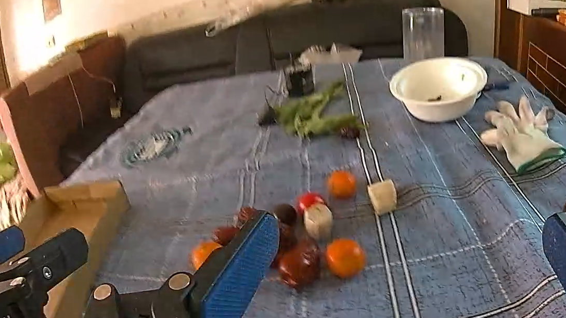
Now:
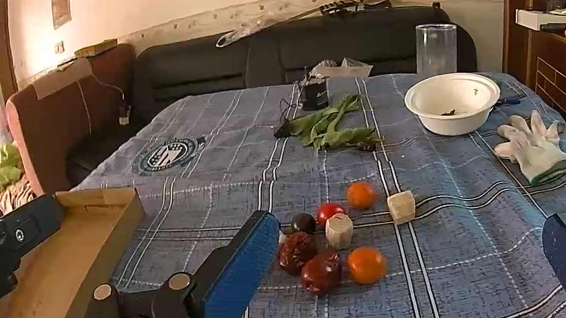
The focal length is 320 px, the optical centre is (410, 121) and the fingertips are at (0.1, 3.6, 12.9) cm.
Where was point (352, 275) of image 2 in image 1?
[330, 267]
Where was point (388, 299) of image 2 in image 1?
[366, 293]
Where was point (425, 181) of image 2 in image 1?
[408, 169]
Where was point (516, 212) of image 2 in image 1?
[501, 203]
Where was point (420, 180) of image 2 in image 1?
[403, 169]
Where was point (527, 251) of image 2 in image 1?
[511, 244]
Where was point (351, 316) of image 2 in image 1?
[329, 310]
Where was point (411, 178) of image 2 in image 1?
[393, 166]
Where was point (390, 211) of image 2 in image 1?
[372, 201]
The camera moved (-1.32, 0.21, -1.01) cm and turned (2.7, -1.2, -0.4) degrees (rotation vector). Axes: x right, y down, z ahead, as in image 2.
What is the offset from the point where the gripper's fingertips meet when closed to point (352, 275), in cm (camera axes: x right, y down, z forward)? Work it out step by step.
In image 1: (330, 267)
Lens distortion: too large to triangulate
Depth ≈ 24.1 cm
Right of the camera ≈ -4.8 cm
Down from the camera ≈ 12.8 cm
From the fingertips = (right, down, depth) - fingertips = (-4.8, 12.8, 24.1) - (0.1, 3.6, 12.9) = (-4.9, 9.2, 11.2) cm
If I closed now, would that point be between the fingertips? no
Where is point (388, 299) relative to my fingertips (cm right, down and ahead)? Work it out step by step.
In image 1: (366, 293)
Lens distortion: too large to triangulate
Depth ≈ 23.1 cm
Right of the camera ≈ -1.8 cm
Down from the camera ≈ 14.5 cm
From the fingertips = (right, down, depth) - fingertips = (-1.8, 14.5, 23.1) - (0.1, 3.6, 12.9) = (-1.9, 10.9, 10.2) cm
If I closed now, would that point be between the fingertips? no
